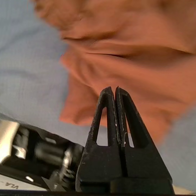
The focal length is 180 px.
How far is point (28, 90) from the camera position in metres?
0.293

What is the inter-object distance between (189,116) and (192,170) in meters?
0.089

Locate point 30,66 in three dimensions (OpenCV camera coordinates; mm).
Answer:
(-108, -50, 276)

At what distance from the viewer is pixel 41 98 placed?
0.964 feet

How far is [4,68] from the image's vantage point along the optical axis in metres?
0.285

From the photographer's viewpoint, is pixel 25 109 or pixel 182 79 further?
pixel 25 109

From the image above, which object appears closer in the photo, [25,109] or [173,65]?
[173,65]

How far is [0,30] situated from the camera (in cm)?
26.8

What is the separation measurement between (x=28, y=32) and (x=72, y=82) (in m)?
0.099

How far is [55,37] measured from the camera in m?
0.259

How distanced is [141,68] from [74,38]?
103 millimetres

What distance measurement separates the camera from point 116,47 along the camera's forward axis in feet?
0.755

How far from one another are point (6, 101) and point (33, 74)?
8.1 cm

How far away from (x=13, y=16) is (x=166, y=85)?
24.3 centimetres

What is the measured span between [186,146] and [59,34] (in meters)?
0.252

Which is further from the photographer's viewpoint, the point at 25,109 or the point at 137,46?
the point at 25,109

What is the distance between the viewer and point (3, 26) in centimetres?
26.5

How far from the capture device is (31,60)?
0.273 m

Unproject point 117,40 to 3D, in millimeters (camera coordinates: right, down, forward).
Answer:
(25, -74, 224)

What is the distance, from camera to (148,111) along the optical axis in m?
0.243

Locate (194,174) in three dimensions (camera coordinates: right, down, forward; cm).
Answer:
(15.0, 11.9, 26.8)
